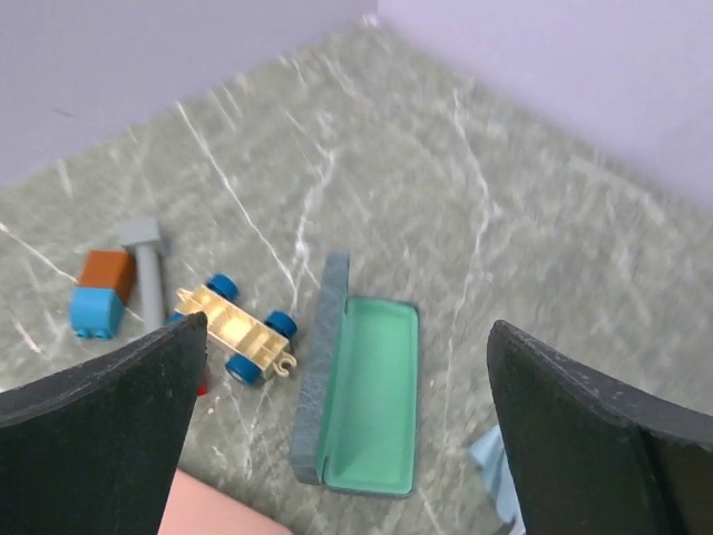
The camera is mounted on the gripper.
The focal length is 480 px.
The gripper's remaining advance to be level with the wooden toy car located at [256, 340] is 0.12 meters.
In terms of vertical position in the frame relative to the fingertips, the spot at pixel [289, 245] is further up.
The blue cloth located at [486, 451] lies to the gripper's right.
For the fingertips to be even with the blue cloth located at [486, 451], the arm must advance 0.04 meters.
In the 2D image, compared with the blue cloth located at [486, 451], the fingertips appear higher.
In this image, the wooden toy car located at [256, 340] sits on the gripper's left.
